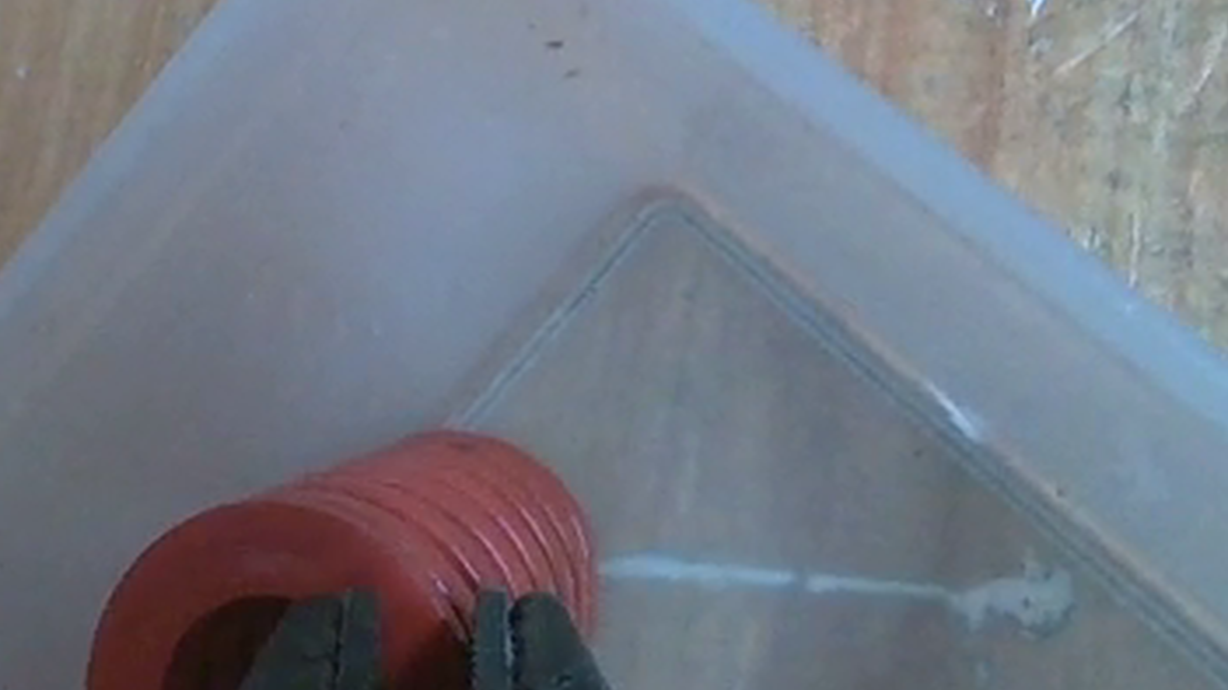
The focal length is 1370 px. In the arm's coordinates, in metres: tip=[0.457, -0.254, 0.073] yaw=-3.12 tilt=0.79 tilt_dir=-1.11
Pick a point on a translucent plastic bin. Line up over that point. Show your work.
Translucent plastic bin: pixel (327, 89)
Where the gripper would land: (429, 654)
Error right in the image ~ -0.001 m
Error up in the image ~ 0.038 m
Image right, in the arm's axes = (cos(yaw), sin(yaw)) = (cos(-3.12), sin(-3.12)) = (-1.000, -0.022)
Image up, in the arm's axes = (-sin(yaw), cos(yaw)) = (0.022, -1.000)
Move = error right * image right + error up * image up = -0.001 * (-1.000, -0.022) + 0.038 * (0.022, -1.000) = (0.002, -0.038) m
Goal = tip + move = (0.457, -0.254) + (0.002, -0.038) = (0.459, -0.292) m
Distance to move = sqrt(0.002**2 + (-0.038)**2) = 0.038 m
Already lined up (within 0.02 m)? 0.038 >= 0.02, so no
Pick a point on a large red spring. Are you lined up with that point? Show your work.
Large red spring: pixel (365, 534)
Where the gripper would land: (429, 654)
Error right in the image ~ -0.001 m
Error up in the image ~ 0.008 m
Image right, in the arm's axes = (cos(yaw), sin(yaw)) = (cos(-3.12), sin(-3.12)) = (-1.000, -0.022)
Image up, in the arm's axes = (-sin(yaw), cos(yaw)) = (0.022, -1.000)
Move = error right * image right + error up * image up = -0.001 * (-1.000, -0.022) + 0.008 * (0.022, -1.000) = (0.001, -0.008) m
Goal = tip + move = (0.457, -0.254) + (0.001, -0.008) = (0.458, -0.262) m
Distance to move = sqrt(0.001**2 + (-0.008)**2) = 0.008 m
Lined up (within 0.02 m)? 0.008 < 0.02, so yes
